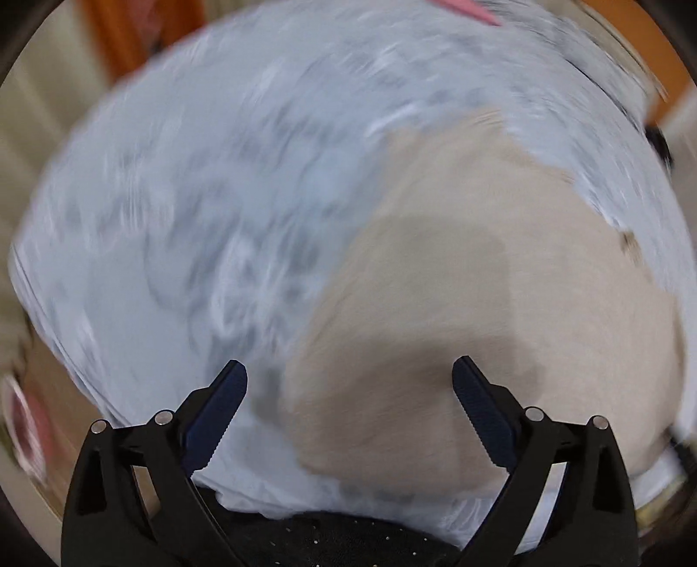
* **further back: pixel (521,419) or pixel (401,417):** Pixel (401,417).
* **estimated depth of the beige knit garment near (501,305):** 146 mm.
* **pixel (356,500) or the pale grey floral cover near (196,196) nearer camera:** Pixel (356,500).
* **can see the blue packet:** N.
